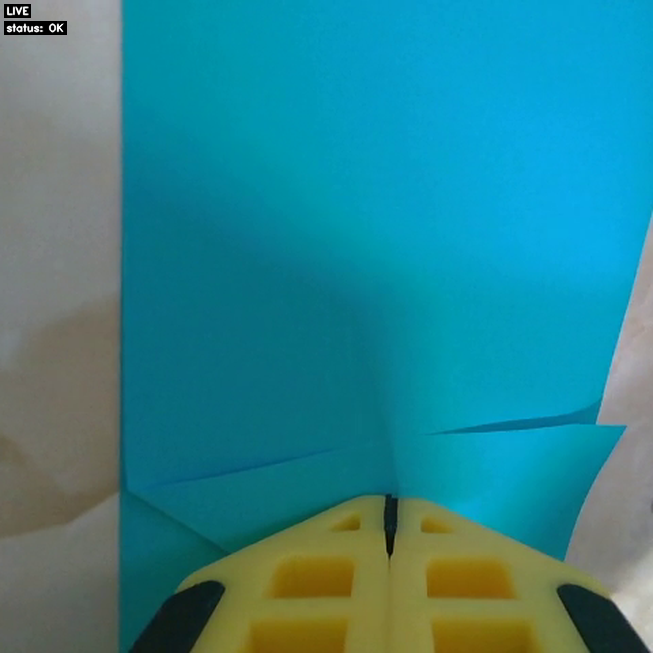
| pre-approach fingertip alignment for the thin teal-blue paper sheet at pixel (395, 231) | right 0.1 centimetres and up 5.0 centimetres |
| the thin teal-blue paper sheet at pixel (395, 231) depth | 7.9 centimetres |
